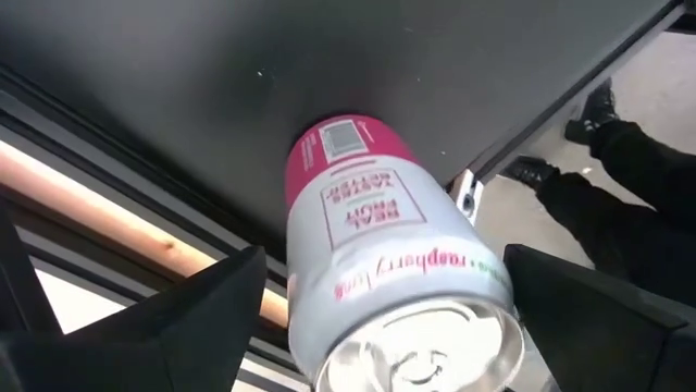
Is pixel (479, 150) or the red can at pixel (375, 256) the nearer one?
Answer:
the red can at pixel (375, 256)
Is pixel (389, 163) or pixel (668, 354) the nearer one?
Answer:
pixel (668, 354)
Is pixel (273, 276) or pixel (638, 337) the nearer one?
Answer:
pixel (638, 337)
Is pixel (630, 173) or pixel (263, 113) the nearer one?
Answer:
pixel (263, 113)
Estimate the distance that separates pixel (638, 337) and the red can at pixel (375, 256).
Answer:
about 5.2 centimetres
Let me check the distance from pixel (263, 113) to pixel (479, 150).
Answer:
about 11.8 centimetres
